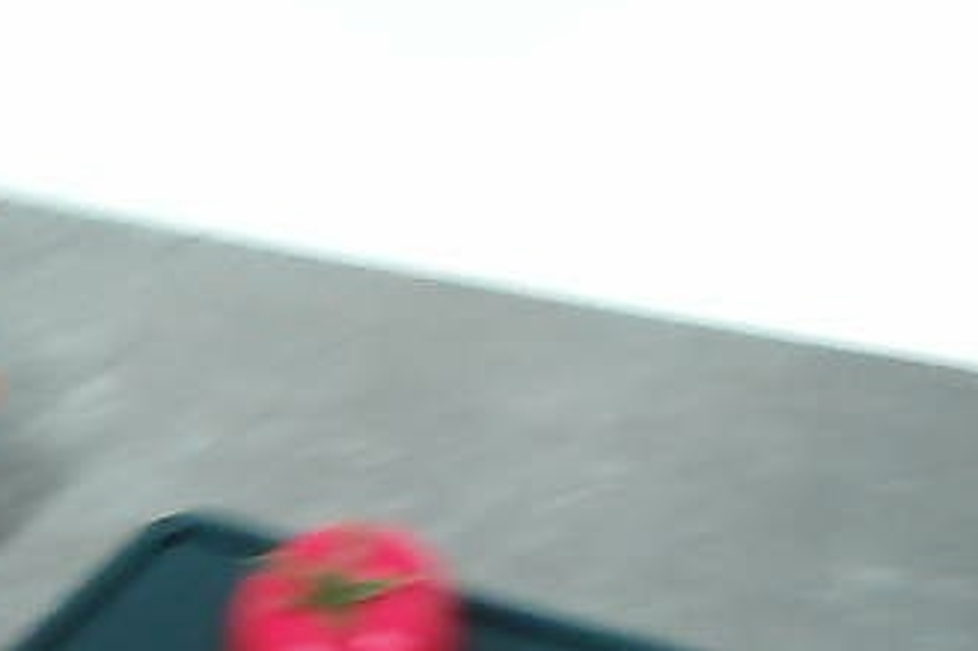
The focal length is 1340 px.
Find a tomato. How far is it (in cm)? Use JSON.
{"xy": [346, 619], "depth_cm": 43.8}
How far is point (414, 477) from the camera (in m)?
0.62
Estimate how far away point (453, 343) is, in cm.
72.9
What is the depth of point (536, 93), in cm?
71.6
